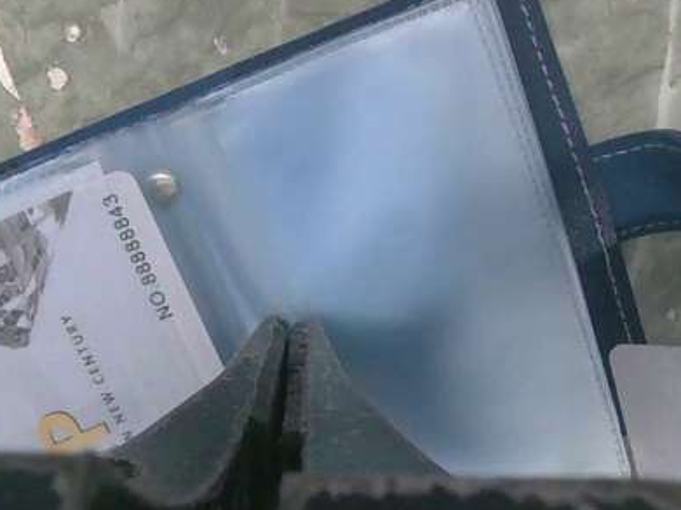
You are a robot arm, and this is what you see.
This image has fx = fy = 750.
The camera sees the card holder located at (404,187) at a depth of 147 mm.
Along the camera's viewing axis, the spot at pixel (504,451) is 159 mm out.
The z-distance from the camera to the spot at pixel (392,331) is 153 mm.
